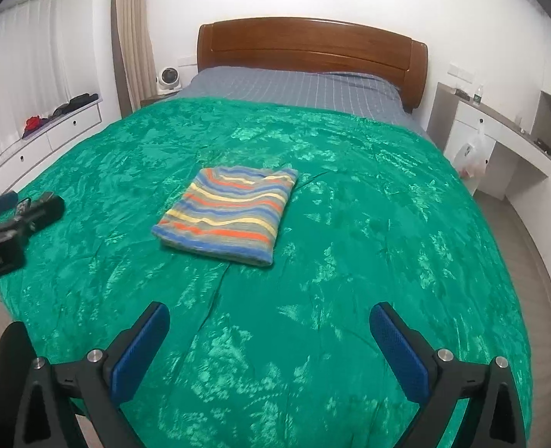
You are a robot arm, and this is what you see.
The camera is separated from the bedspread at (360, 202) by 0.460 m.
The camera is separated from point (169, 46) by 1.697 m.
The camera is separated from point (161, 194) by 0.459 m.
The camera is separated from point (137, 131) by 0.780 m.
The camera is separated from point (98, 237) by 0.356 m.
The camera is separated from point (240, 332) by 0.263 m.
